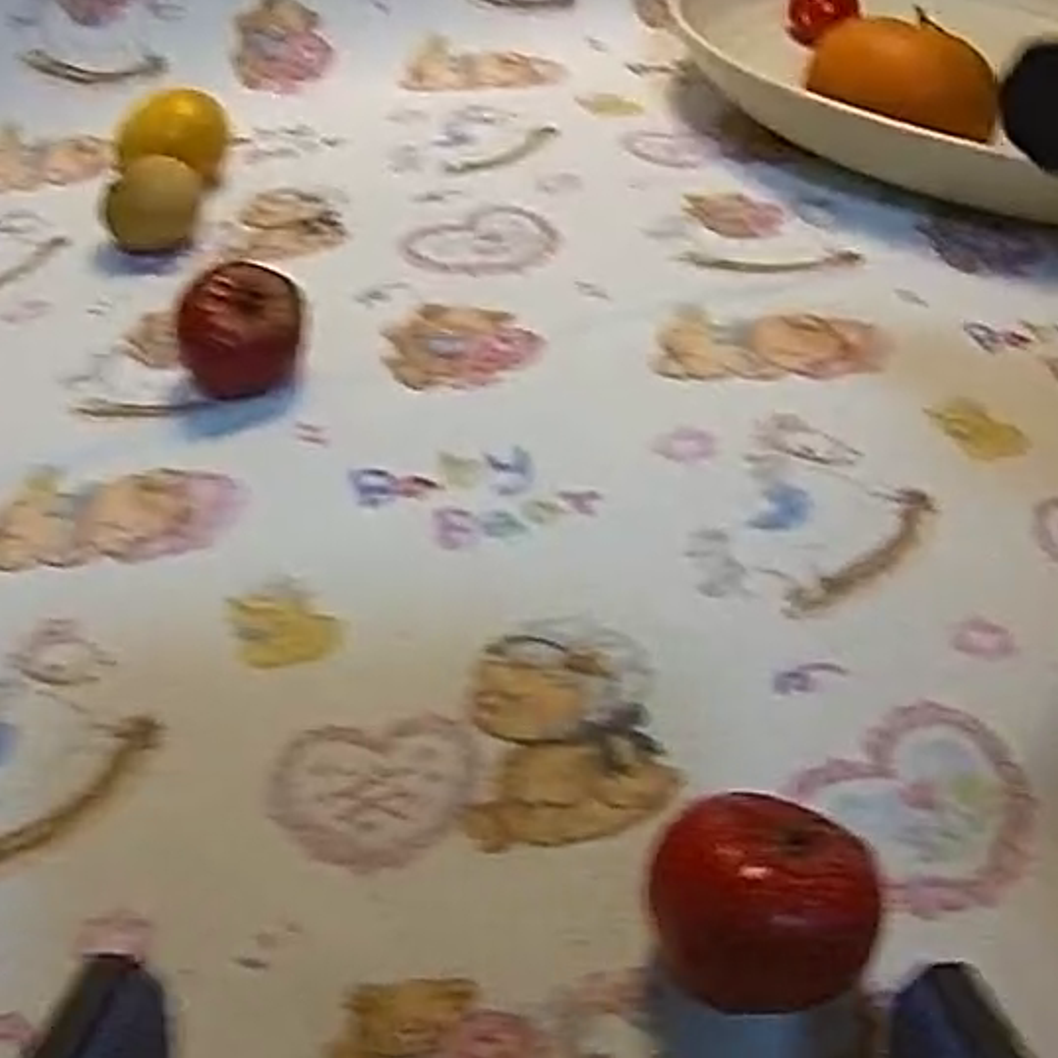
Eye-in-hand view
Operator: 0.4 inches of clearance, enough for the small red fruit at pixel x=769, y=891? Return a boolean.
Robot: False
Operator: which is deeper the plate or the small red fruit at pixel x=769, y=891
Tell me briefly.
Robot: Looks like the plate.
